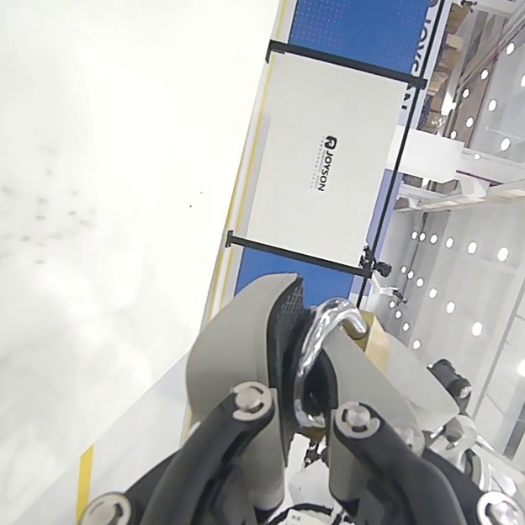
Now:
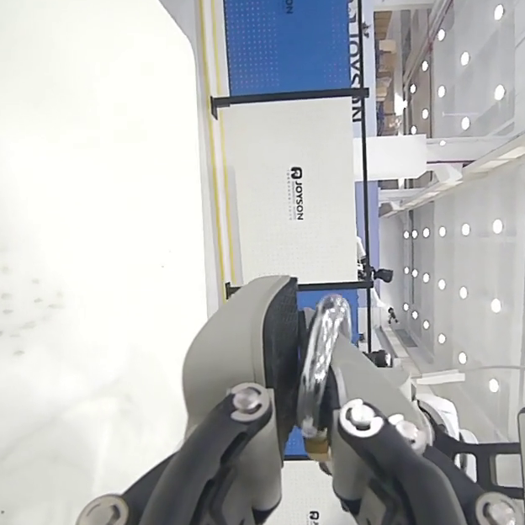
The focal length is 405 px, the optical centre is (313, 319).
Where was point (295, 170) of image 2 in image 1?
[330, 139]
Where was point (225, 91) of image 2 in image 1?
[284, 37]
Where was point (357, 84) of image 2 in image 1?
[415, 72]
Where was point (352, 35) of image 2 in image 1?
[427, 21]
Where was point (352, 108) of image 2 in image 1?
[404, 94]
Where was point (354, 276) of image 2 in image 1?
[355, 262]
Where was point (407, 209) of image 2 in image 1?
[423, 211]
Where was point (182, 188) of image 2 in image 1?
[230, 131]
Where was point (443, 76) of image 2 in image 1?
[499, 91]
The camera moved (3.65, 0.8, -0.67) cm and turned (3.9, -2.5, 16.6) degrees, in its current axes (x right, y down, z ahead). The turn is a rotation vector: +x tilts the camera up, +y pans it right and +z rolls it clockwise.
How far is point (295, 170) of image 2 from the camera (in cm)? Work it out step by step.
Match in image 1: (330, 139)
Lens distortion: small
Without the rotation = (330, 139) rotated by (-3.9, 2.5, -16.6) degrees = (300, 171)
Parallax in x = 300 - 295 = 5 px, too small to triangulate
Depth ≈ 310.3 cm
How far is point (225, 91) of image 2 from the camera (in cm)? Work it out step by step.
Match in image 1: (284, 37)
Lens distortion: too large to triangulate
Depth ≈ 302.0 cm
